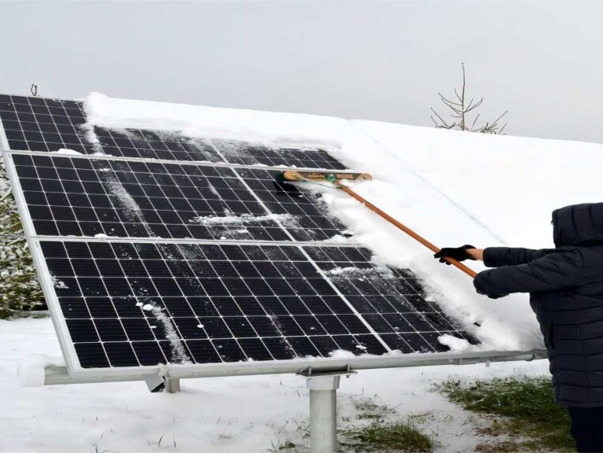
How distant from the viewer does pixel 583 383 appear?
4086mm

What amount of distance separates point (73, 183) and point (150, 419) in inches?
96.0

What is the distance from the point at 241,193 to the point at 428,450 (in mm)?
2725

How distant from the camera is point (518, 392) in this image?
789 cm

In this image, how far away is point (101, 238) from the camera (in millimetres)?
4946

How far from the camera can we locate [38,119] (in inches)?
263

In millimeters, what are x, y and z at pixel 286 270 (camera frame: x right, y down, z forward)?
(-106, 324, 5093)

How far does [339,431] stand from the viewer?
6.44 meters

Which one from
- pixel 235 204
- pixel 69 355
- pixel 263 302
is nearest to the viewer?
pixel 69 355

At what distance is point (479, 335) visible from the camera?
15.7ft

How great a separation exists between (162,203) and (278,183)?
4.12 feet

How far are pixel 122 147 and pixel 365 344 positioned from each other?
3.33m

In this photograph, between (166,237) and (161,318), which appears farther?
(166,237)

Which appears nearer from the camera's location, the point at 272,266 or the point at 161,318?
the point at 161,318

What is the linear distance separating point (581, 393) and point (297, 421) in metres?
3.30

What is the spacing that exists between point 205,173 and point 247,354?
8.88ft

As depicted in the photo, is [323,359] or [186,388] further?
[186,388]

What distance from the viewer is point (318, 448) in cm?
464

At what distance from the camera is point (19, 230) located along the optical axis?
13.2 m

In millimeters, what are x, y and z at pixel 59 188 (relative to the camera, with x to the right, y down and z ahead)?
(-1892, -298, 5483)

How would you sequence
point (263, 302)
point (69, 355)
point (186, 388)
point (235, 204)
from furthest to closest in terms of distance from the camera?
point (186, 388), point (235, 204), point (263, 302), point (69, 355)

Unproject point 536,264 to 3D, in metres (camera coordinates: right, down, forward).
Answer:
(1.44, 0.23, 4.25)

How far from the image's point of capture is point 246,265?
5029 mm
